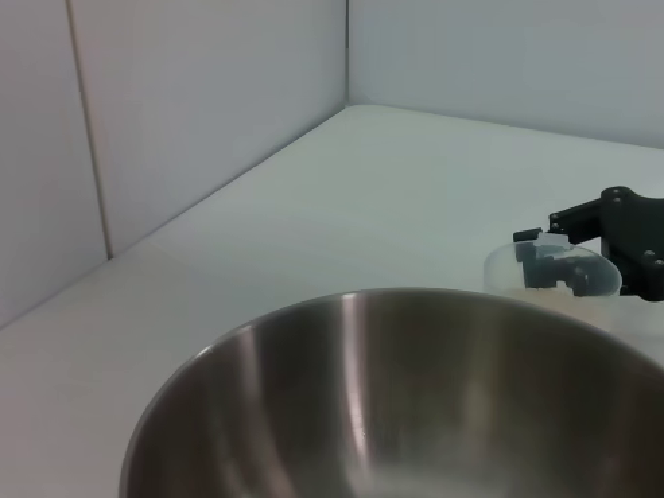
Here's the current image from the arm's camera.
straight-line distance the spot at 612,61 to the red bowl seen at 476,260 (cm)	No red bowl in this image.
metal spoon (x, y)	Not found.
